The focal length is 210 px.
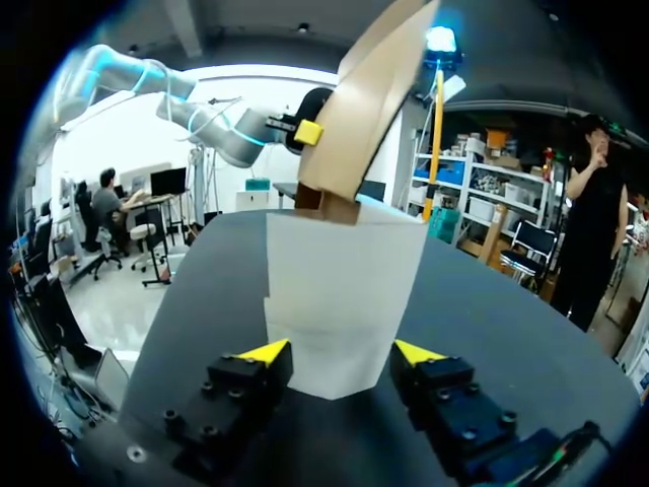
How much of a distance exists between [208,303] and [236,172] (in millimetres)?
3023

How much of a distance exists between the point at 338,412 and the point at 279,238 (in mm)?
132

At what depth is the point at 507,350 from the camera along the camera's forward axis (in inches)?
7.51

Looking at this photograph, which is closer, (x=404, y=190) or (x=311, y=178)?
(x=311, y=178)

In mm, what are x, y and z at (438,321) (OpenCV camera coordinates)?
(129, 79, 249)

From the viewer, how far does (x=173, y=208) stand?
1.938m

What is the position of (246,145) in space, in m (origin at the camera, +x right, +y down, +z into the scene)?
(-0.214, -0.265, 0.404)

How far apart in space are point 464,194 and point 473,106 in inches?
63.50

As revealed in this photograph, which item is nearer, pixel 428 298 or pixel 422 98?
pixel 428 298

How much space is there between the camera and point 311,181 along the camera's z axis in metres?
0.170

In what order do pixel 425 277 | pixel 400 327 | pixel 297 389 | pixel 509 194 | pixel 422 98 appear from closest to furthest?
1. pixel 297 389
2. pixel 400 327
3. pixel 425 277
4. pixel 509 194
5. pixel 422 98

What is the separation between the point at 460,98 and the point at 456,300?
380.6 centimetres

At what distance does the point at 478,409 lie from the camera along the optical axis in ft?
0.147

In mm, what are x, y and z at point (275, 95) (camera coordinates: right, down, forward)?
(-963, -2462, 2362)

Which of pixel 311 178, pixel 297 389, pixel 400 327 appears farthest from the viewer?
pixel 400 327

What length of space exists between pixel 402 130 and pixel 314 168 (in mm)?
3785

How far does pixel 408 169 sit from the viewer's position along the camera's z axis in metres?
3.423

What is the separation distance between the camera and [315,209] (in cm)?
29.5

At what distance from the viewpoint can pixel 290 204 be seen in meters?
2.991

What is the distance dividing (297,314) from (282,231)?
0.147 feet

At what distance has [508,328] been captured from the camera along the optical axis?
233 millimetres

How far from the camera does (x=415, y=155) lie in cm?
312.3

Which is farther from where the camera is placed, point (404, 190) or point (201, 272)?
point (404, 190)
